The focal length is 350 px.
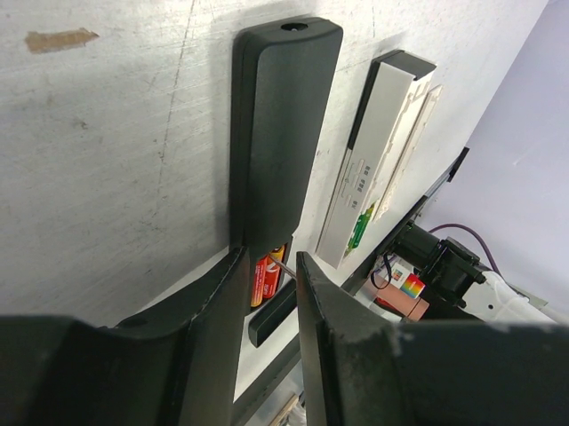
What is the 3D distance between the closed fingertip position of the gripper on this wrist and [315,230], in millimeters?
96

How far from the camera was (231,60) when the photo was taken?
0.097 metres

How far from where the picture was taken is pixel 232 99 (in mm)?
106

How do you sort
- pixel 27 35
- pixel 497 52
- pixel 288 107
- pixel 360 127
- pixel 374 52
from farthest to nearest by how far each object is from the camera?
pixel 497 52 → pixel 360 127 → pixel 374 52 → pixel 288 107 → pixel 27 35

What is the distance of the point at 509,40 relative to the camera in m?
0.445

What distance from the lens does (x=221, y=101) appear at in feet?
0.339

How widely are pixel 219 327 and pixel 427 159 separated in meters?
0.422

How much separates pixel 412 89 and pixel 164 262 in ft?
0.440

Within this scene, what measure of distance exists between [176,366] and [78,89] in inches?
2.25

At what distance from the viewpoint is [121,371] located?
0.043 m

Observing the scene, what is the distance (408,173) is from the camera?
0.392 meters

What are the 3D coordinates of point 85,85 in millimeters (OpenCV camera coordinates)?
(-40, -27, 71)

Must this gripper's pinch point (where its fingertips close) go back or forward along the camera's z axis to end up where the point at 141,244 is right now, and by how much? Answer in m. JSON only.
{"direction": "back", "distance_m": 0.039}

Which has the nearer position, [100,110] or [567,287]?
[100,110]

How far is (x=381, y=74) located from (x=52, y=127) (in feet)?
0.472

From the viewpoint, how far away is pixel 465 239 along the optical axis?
86.2 cm

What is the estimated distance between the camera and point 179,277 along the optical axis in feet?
0.451

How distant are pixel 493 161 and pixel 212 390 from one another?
2.660ft

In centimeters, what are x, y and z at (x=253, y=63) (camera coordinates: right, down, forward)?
(-0.8, -4.1, 9.3)

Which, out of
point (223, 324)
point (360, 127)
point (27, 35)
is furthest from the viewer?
point (360, 127)

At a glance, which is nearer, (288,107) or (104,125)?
(104,125)

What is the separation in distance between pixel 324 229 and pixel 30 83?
0.205 metres

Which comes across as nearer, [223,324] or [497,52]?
[223,324]

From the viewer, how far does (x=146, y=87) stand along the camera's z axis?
81 mm

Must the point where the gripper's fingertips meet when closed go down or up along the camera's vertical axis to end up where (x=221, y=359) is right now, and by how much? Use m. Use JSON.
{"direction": "down", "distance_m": 0.019}

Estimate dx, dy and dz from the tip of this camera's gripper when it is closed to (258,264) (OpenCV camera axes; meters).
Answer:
(-0.007, 0.006, 0.021)

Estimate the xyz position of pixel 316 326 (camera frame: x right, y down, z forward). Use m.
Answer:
(0.007, 0.022, 0.071)
